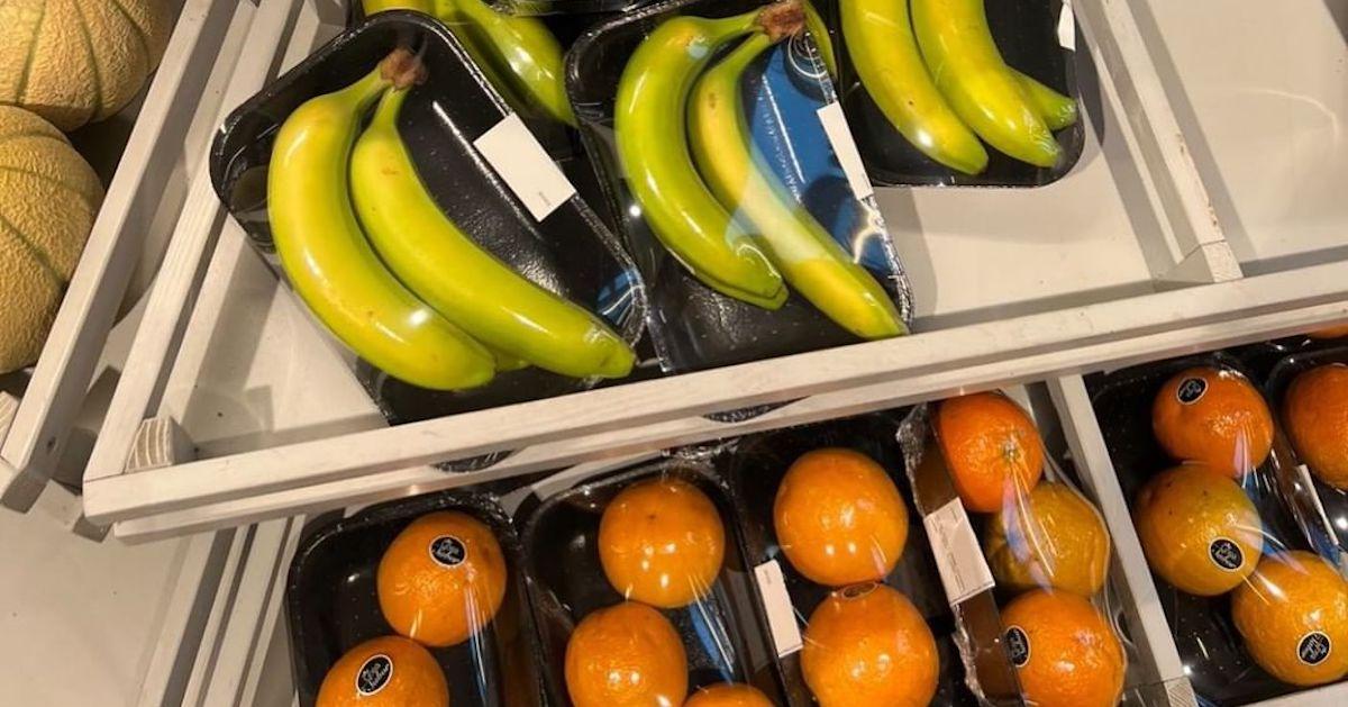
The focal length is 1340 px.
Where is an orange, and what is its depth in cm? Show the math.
Location: (840, 518)
Opposite edges: (797, 459), (883, 578)
Apparent size = sqrt((883 - 797)^2 + (578 - 459)^2) = 147 px
Real size ≈ 8.0 cm
Depth = focal length * real size / apparent size = 1340 * 8.0 / 147 = 72.9 cm
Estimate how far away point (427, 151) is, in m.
0.65
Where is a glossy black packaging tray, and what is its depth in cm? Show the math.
Location: (453, 186)
Opposite edges: (295, 68), (631, 343)
Apparent size = sqrt((631 - 295)^2 + (343 - 68)^2) = 434 px
Real size ≈ 20.7 cm
Depth = focal length * real size / apparent size = 1340 * 20.7 / 434 = 63.9 cm
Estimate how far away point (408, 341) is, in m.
0.59
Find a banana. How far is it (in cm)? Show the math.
Location: (345, 247)
Opposite edges: (297, 109), (418, 384)
Apparent size = sqrt((418 - 297)^2 + (384 - 109)^2) = 300 px
Real size ≈ 13.4 cm
Depth = focal length * real size / apparent size = 1340 * 13.4 / 300 = 59.9 cm
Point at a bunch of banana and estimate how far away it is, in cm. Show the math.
Location: (418, 247)
Opposite edges: (281, 128), (618, 377)
Apparent size = sqrt((618 - 281)^2 + (377 - 128)^2) = 419 px
Real size ≈ 18.8 cm
Depth = focal length * real size / apparent size = 1340 * 18.8 / 419 = 60.1 cm
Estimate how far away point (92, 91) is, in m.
0.74
